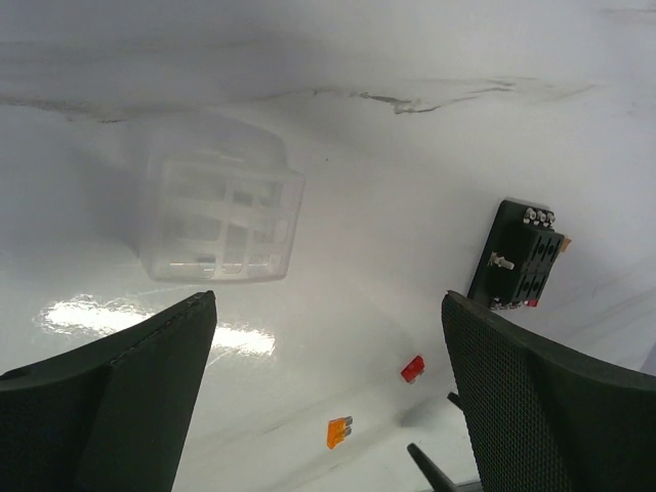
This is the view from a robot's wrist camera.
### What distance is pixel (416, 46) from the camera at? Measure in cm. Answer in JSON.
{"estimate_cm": 19.8}

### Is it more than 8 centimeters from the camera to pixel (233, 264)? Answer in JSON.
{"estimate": true}

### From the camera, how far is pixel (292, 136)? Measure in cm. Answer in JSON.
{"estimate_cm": 17.9}

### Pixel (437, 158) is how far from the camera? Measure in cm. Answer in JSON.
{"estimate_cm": 23.3}

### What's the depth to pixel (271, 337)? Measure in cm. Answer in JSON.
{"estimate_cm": 21.2}

